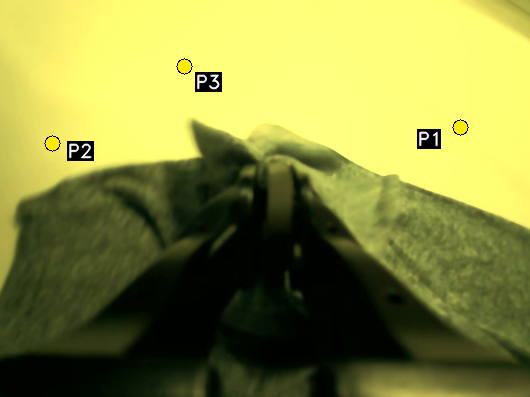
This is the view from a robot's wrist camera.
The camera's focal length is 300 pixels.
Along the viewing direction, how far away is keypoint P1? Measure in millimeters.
Around 266 millimeters.
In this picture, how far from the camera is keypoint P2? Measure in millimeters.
Around 182 millimeters.
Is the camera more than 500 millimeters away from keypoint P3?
No.
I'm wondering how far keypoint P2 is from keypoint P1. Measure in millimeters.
Around 317 millimeters.
